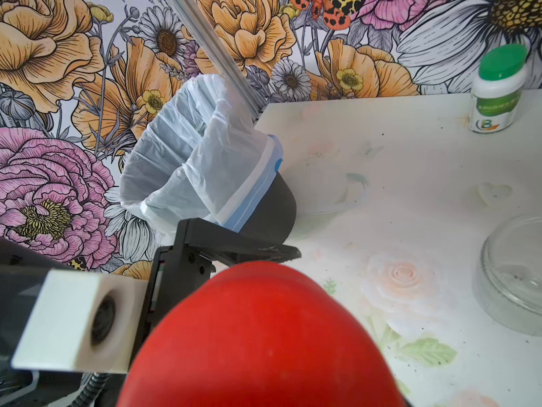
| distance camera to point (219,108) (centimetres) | 27.8 |
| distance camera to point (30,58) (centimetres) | 42.3 |
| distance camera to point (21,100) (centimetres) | 42.6 |
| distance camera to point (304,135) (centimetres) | 59.2 |
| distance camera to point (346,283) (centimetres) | 37.9 |
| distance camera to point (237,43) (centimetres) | 61.3 |
